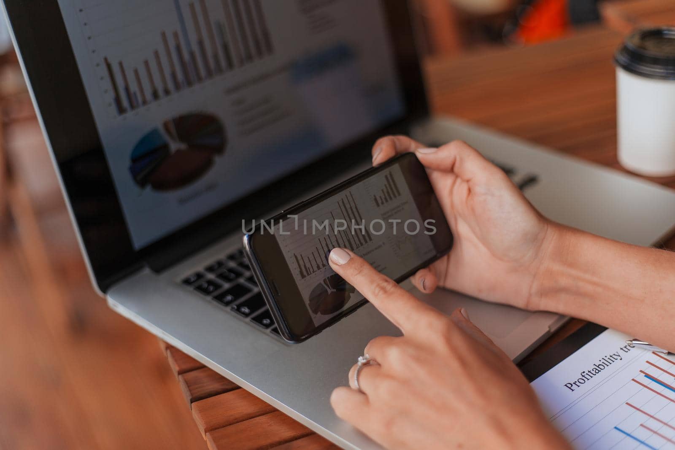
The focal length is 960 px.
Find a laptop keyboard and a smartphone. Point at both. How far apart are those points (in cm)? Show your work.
Laptop keyboard: at (245, 288), depth ~ 68.0 cm
Smartphone: at (353, 224), depth ~ 63.0 cm
Offset across the image ~ 8.8 cm
Depth offset = 68.0 - 63.0 = 5.0 cm
Distance = sqrt(offset across the image**2 + depth offset**2) = sqrt(8.8**2 + 5.0**2) = 10.1 cm
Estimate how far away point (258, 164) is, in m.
0.756
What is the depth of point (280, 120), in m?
0.760
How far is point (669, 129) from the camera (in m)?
0.777
